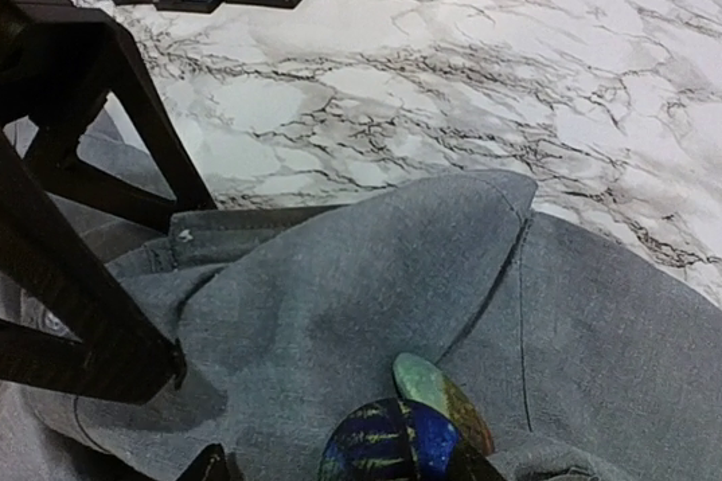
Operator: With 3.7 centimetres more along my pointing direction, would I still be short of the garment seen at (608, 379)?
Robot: Yes
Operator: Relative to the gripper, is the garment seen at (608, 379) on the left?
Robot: No
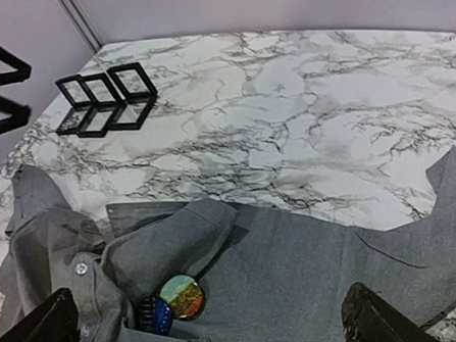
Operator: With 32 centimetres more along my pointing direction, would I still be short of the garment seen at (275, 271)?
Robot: No
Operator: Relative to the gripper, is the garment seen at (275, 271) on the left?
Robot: No
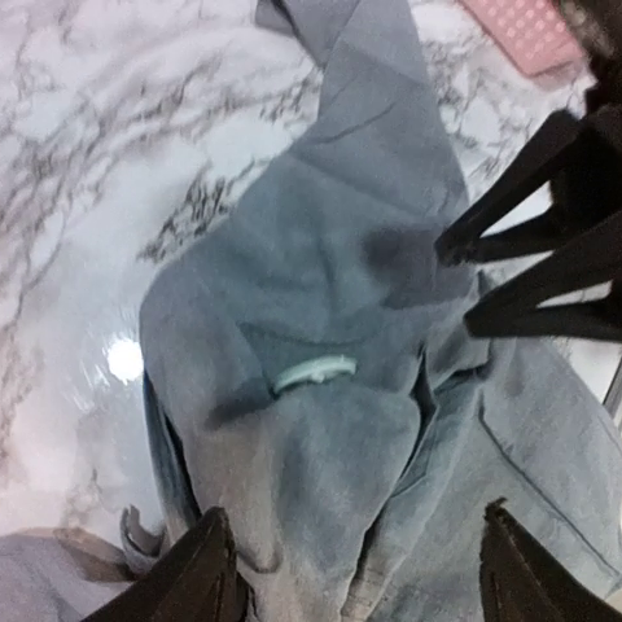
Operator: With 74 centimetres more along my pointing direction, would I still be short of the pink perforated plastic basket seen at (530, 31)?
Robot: No
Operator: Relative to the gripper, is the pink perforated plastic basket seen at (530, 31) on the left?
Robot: No
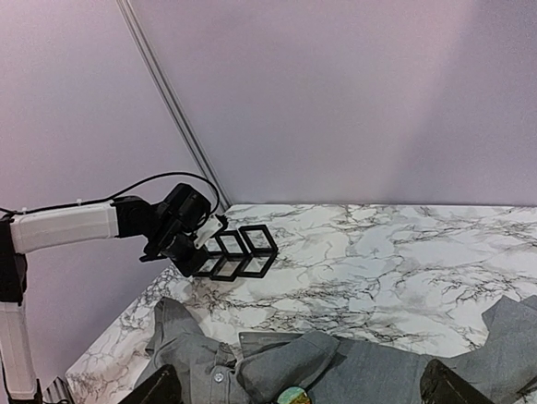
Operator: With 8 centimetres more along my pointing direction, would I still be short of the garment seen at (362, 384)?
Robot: Yes
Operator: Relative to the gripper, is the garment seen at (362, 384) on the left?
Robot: No
